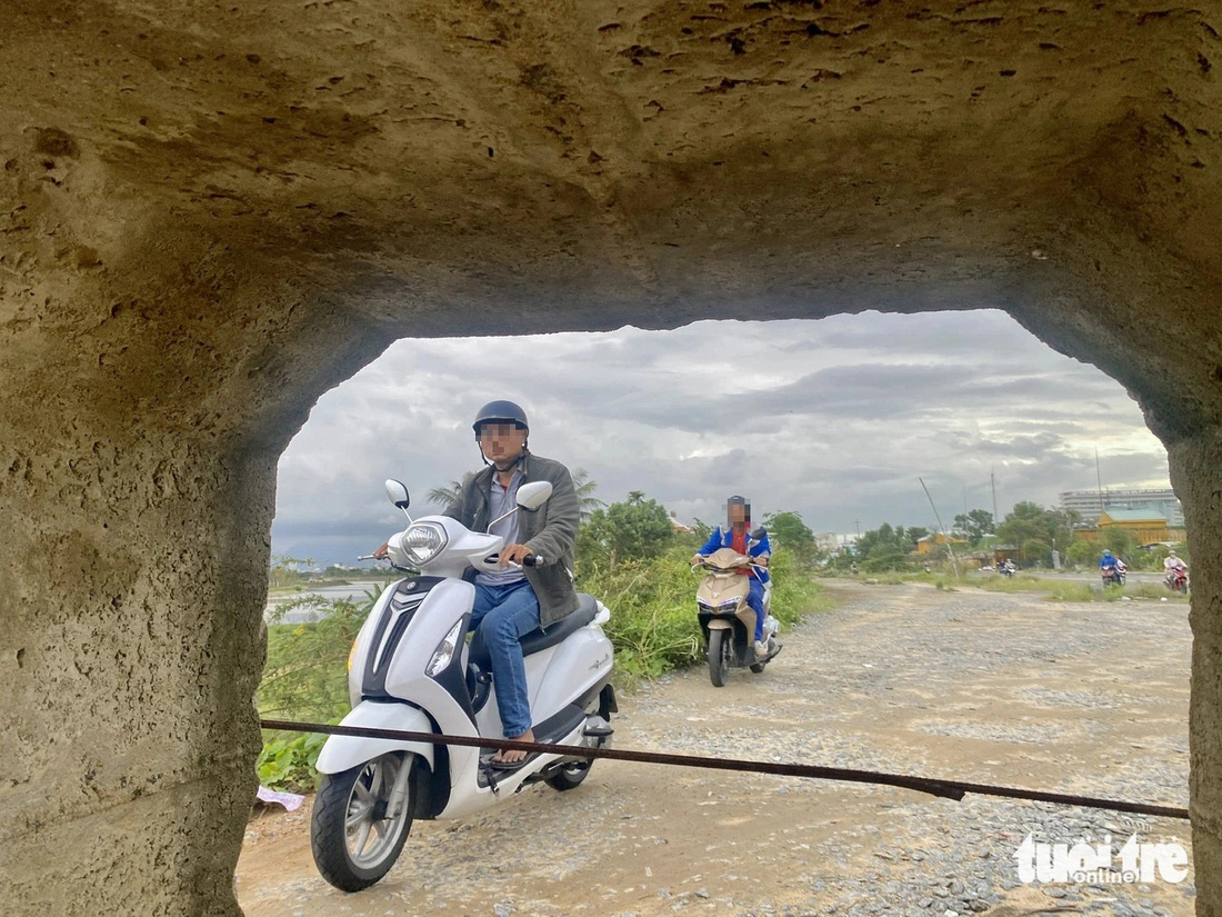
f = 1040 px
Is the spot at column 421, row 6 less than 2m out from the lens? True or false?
True.
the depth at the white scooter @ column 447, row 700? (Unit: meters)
The camera is 3.122m from the white scooter @ column 447, row 700.
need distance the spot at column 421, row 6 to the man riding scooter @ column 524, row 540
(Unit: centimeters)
About 227.7cm, straight-line.
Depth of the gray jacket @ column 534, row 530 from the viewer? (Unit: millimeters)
The camera is 3524mm from the gray jacket @ column 534, row 530.
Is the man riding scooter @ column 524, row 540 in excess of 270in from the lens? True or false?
False.
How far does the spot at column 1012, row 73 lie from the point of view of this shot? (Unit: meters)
Roughly 1.514m.
